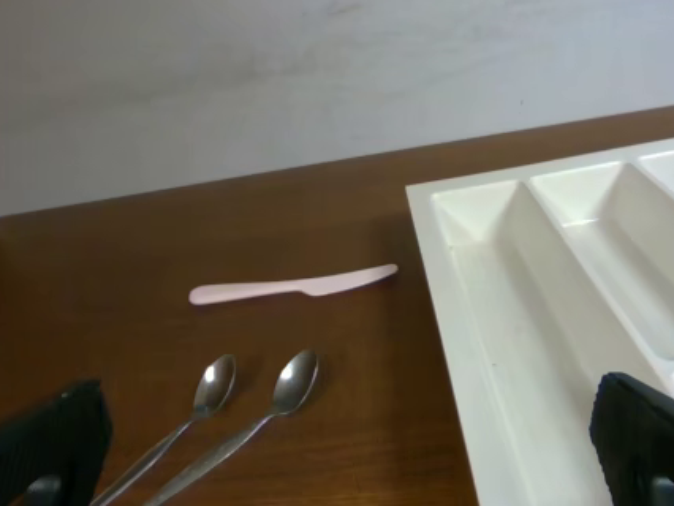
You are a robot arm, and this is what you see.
1. If this image were spun half a turn, would the gripper appear left of the pale plastic knife located at (211, 293)?
yes
2. Rotate this image 180 degrees: would the spoon located at (217, 378) then appear higher than the pale plastic knife located at (211, 293)?
yes
